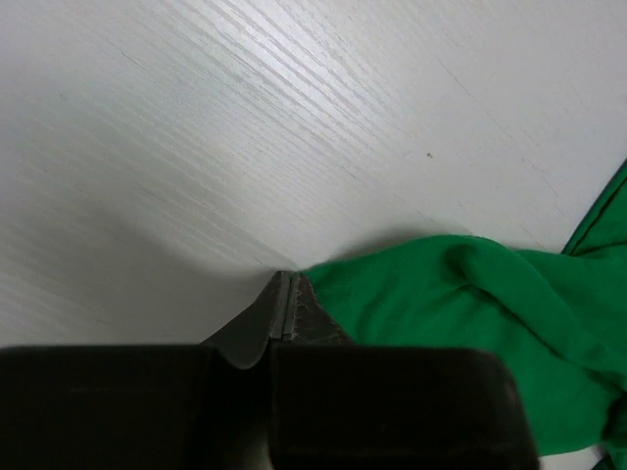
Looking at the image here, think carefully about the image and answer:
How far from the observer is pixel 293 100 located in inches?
5.26

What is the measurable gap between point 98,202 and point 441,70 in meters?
0.132

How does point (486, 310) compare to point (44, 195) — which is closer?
point (44, 195)

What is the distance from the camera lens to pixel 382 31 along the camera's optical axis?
0.136m

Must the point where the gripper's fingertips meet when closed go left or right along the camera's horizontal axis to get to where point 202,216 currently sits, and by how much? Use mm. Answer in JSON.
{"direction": "left", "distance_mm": 31}

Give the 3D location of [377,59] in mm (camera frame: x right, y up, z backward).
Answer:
(26, 65, -138)

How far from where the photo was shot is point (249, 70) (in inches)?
4.97

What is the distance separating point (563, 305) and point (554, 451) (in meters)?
0.108

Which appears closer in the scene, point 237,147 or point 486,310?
point 237,147

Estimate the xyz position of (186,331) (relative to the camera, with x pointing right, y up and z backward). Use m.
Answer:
(-0.046, -0.035, -0.146)

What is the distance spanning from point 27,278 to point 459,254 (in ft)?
0.533

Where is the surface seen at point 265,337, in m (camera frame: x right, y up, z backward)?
(-0.009, -0.021, -0.083)

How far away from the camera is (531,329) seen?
193mm

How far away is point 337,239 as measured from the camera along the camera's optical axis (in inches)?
6.07

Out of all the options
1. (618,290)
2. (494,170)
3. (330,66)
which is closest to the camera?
(330,66)

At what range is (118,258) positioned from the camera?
0.131 meters

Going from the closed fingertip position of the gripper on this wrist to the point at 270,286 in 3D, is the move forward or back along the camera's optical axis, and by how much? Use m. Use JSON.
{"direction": "back", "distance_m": 0.025}

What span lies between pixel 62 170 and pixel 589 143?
0.719ft

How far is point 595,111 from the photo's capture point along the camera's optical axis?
0.175 meters

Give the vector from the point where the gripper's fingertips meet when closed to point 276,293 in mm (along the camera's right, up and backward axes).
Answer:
(-4, 0, 33)

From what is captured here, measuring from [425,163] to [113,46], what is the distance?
117 mm

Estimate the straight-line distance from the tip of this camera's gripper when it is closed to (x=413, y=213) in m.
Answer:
0.059

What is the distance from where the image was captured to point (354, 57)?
13.5 centimetres

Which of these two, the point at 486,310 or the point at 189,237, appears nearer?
the point at 189,237

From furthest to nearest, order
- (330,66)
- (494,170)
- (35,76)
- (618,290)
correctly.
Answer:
1. (618,290)
2. (494,170)
3. (330,66)
4. (35,76)

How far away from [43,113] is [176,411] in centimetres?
11.7

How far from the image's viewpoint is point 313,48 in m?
0.130
